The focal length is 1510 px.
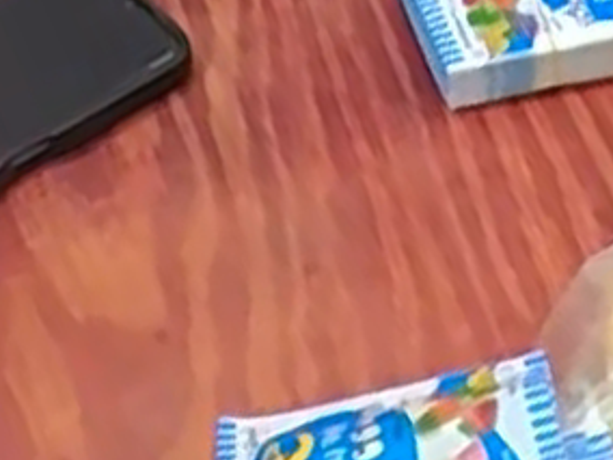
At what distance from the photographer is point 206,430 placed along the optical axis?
1.574 feet

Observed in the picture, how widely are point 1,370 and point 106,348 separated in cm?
3.6

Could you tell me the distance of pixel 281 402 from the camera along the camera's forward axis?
48.9 cm

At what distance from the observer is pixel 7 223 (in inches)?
21.03

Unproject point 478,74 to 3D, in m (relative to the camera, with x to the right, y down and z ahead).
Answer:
(0.063, -0.057, 0.558)

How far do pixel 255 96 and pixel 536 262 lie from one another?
0.404 feet

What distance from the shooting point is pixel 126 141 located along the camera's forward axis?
557 millimetres

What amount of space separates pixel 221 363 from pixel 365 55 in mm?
150

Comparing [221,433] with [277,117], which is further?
[277,117]

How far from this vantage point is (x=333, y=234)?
1.751ft

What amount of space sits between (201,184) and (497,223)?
10.6 centimetres

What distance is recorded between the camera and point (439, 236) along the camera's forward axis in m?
0.531

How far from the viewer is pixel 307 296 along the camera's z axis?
1.697 ft

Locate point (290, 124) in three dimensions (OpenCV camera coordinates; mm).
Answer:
(-6, -39, 561)

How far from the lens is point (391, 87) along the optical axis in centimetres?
57.4

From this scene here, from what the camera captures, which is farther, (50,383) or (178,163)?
(178,163)

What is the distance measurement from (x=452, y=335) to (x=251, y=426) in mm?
77

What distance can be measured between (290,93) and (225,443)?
15.4 centimetres

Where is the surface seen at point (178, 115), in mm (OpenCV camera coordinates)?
(-48, -43, 568)

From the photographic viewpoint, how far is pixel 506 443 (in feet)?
1.421

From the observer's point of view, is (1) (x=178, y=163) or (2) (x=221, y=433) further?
(1) (x=178, y=163)
